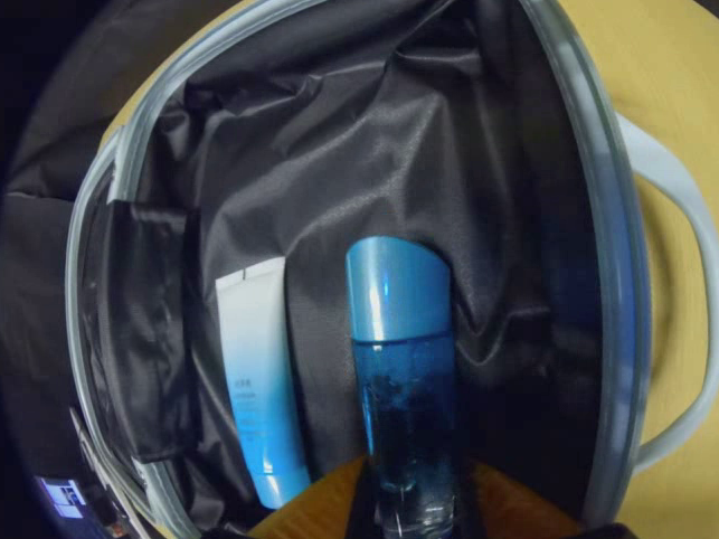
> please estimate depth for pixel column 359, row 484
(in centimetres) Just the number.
10.9
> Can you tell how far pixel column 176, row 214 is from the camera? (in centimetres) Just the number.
22.1
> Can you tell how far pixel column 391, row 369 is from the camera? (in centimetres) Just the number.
11.7
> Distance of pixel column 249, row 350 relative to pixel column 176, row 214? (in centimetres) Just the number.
11.9
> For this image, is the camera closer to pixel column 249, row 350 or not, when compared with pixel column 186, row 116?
yes
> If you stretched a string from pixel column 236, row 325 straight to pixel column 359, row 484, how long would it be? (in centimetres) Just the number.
11.1
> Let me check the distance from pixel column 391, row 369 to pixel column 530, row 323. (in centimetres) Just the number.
5.8
